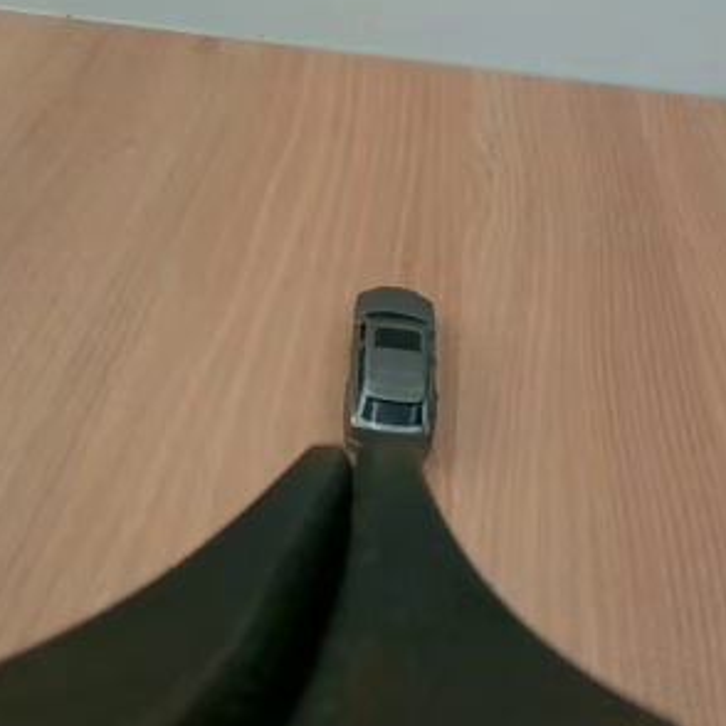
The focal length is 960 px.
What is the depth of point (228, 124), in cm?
41.4
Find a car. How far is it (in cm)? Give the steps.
Position in the image: (393, 322)
Edge pixels: (351, 370), (435, 370)
Span in pixels = 435 - 351 = 84 px
True span ≈ 2.5 cm
Depth = focal length * true span / span in pixels = 960 * 2.5 / 84 = 28.6 cm
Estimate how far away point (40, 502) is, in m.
0.25
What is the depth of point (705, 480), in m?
0.29
